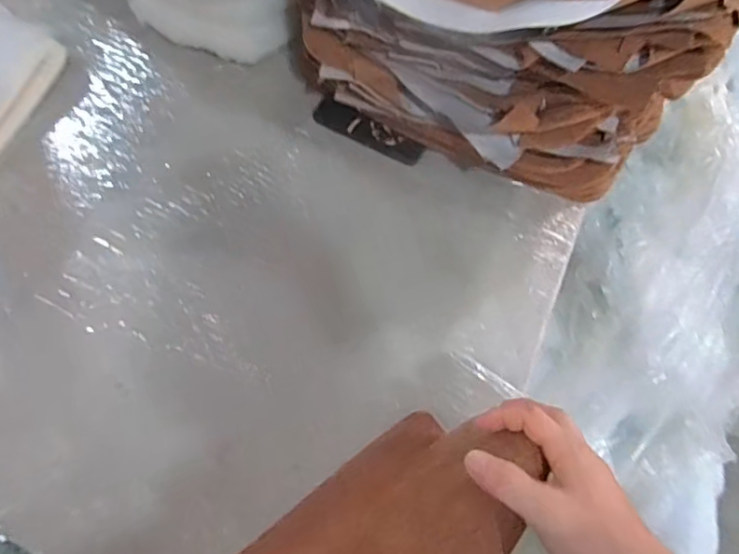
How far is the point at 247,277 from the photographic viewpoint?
0.719m

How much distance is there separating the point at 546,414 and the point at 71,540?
470 mm

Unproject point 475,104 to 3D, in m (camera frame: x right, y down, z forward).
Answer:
(0.124, -0.202, 0.647)

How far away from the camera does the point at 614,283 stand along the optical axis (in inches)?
36.42

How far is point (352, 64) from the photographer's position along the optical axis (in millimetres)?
664

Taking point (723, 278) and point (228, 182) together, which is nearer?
point (228, 182)

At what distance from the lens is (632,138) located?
0.671 meters

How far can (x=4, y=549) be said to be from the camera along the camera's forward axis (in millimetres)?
636

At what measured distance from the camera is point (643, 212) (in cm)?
91.8

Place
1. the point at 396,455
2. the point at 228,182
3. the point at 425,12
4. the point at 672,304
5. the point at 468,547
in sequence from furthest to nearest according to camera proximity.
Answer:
the point at 672,304 → the point at 228,182 → the point at 396,455 → the point at 425,12 → the point at 468,547

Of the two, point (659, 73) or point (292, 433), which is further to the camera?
point (292, 433)

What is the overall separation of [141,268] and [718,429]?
1.029 metres

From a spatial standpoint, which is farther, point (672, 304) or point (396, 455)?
point (672, 304)

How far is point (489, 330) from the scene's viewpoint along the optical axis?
70.0cm

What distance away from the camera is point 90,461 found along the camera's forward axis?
636mm

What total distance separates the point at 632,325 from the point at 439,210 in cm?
42.2

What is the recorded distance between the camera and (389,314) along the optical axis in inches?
27.59

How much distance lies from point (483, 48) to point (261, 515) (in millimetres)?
532

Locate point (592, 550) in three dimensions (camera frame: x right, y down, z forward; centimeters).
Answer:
(14.8, 17.8, 39.8)

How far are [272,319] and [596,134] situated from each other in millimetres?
444

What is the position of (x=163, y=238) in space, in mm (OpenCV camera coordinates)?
(-256, -52, 731)

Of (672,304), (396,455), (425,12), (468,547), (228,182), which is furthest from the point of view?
(672,304)

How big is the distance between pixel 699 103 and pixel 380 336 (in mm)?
707
